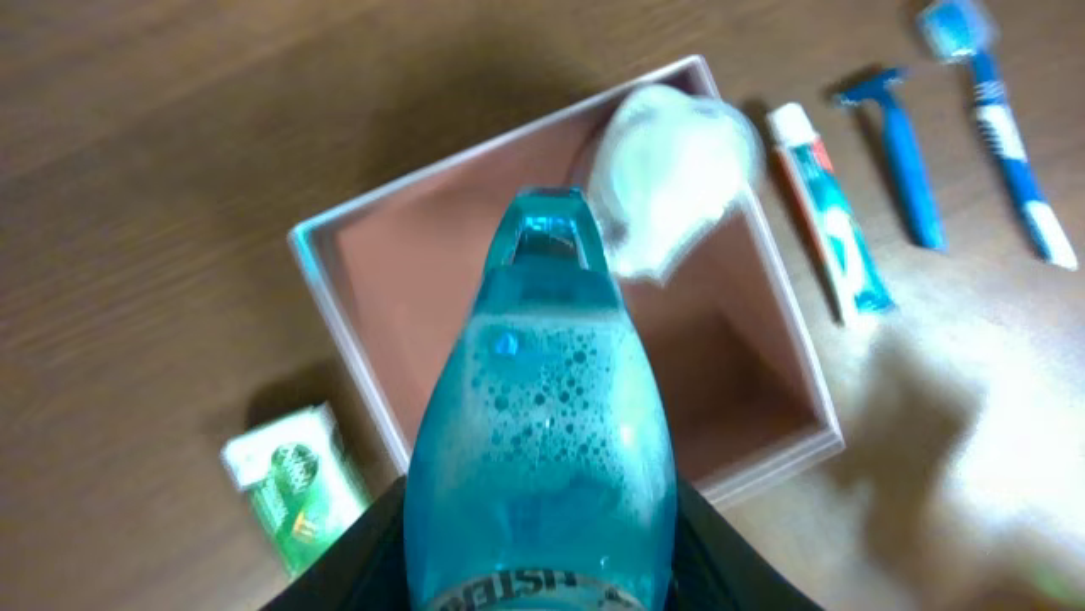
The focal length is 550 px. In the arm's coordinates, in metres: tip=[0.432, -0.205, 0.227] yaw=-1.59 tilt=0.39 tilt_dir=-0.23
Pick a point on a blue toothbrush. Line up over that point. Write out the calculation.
Blue toothbrush: at (973, 34)
Where the gripper would land: (539, 501)
Offset right in the image ≈ 0.280 m
Offset up in the image ≈ 0.181 m
Image right, in the arm's axes = (cos(yaw), sin(yaw)) = (cos(-1.59), sin(-1.59)) = (-0.019, -1.000)
Image up, in the arm's axes = (-sin(yaw), cos(yaw)) = (1.000, -0.019)
Move = offset right · image right + offset up · image up = 0.280 · (-0.019, -1.000) + 0.181 · (1.000, -0.019) = (0.176, -0.283) m
Target = tip + move = (0.432, -0.205) + (0.176, -0.283) = (0.608, -0.488) m
Distance to move = √(0.176² + (-0.283)²) = 0.333 m
Lined up already (within 0.02 m)? 0.333 ≥ 0.02, so no
